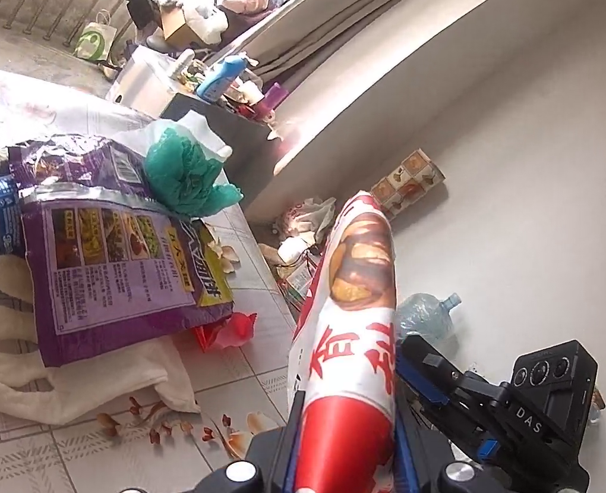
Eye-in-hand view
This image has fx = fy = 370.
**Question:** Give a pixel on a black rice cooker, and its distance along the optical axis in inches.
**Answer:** I can't see the black rice cooker here.

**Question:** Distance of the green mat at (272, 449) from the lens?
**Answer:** No green mat in view, so I can't say.

